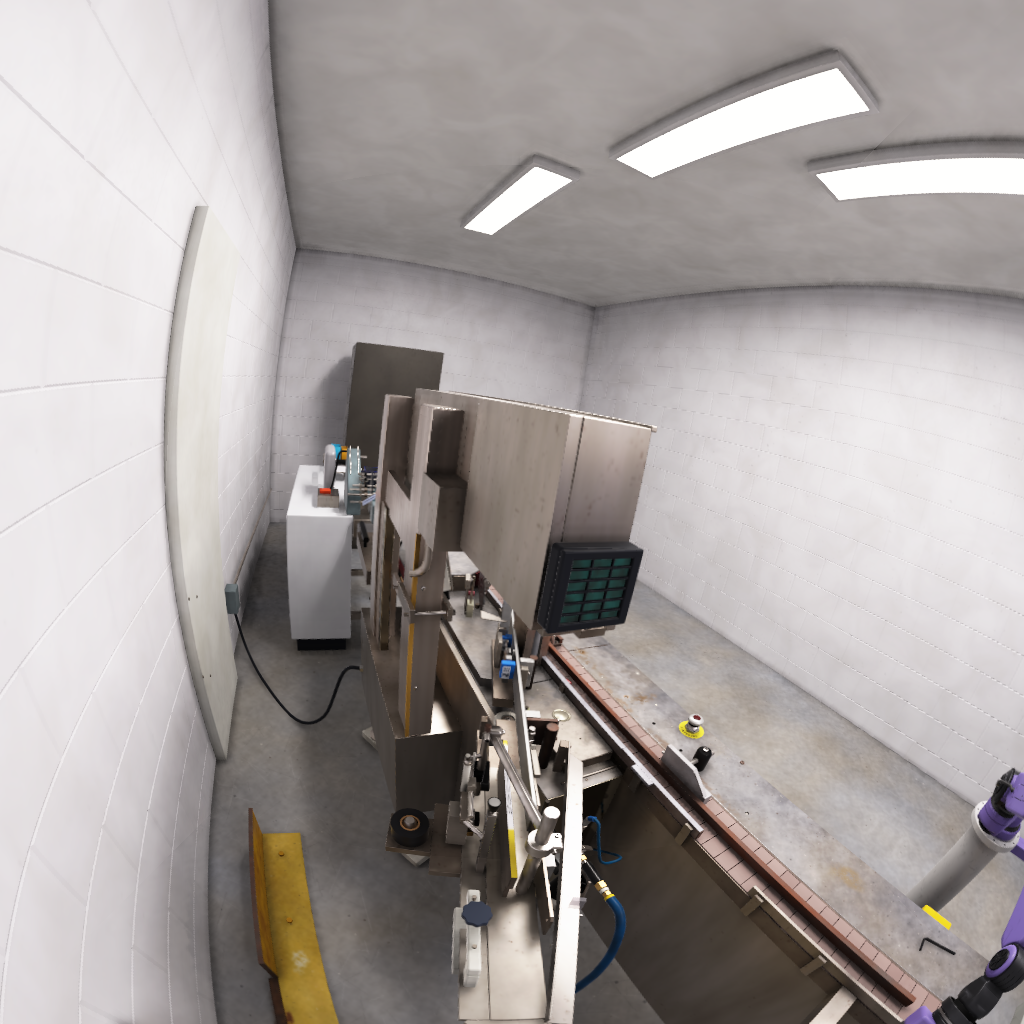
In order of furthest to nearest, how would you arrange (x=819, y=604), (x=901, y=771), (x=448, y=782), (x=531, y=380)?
1. (x=531, y=380)
2. (x=819, y=604)
3. (x=901, y=771)
4. (x=448, y=782)

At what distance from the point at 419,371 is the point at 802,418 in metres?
3.18

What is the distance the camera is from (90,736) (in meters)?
0.51

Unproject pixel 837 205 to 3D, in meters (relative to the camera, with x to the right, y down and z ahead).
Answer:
(1.600, -1.506, 1.373)

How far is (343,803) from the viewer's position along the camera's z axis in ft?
4.62

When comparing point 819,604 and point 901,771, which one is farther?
point 819,604

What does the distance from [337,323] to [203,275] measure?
3243 millimetres

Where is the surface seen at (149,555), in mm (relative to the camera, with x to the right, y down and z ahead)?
(-1048, 126, 971)

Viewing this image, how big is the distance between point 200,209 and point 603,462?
1413mm

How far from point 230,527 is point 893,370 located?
420.3cm

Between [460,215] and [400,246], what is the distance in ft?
3.63

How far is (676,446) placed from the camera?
12.786ft

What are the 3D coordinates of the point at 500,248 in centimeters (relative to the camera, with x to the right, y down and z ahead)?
(-10.0, -230.1, 338.7)

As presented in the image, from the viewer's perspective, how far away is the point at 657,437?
13.555ft

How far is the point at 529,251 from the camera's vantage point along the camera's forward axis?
11.059 feet

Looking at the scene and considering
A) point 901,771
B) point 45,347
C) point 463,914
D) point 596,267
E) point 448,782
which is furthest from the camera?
point 596,267

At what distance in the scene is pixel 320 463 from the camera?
4329mm

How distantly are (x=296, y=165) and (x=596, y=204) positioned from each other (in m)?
1.87

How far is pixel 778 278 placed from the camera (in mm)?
2584

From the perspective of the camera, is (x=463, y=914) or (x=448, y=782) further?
(x=448, y=782)

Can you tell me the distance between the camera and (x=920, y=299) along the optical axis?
5.600 ft

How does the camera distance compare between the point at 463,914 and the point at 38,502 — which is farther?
the point at 38,502

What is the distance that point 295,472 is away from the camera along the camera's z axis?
4.24m
